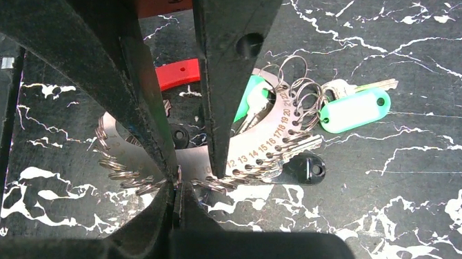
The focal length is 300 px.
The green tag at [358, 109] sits 20.1 centimetres from the camera.
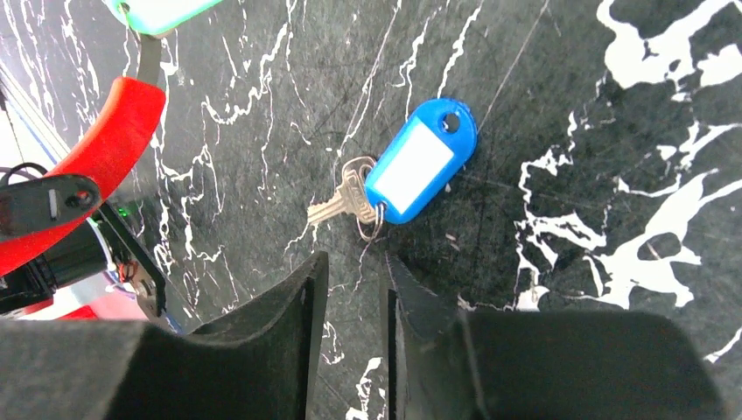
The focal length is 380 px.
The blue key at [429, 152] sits 11.6 centimetres from the camera.
